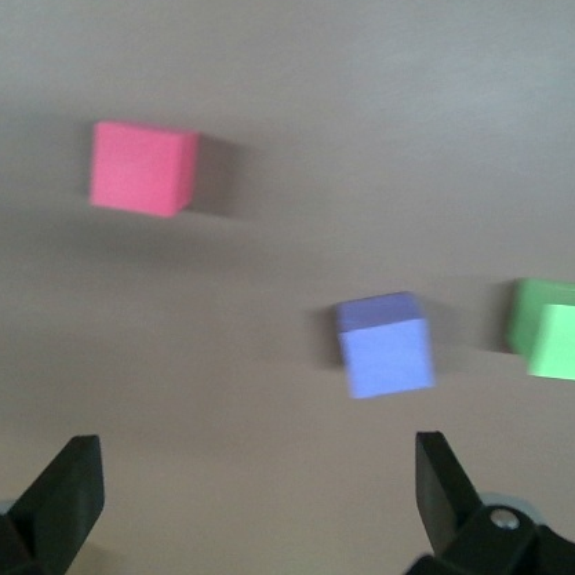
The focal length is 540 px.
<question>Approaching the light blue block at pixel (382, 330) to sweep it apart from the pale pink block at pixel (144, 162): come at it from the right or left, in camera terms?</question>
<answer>left</answer>
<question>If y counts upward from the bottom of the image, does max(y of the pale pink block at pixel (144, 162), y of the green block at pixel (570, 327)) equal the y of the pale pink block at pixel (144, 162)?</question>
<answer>yes</answer>
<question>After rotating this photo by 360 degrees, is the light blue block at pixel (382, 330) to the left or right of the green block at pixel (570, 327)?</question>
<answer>left</answer>
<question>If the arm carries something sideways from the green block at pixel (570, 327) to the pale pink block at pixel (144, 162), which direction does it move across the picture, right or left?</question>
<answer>left</answer>
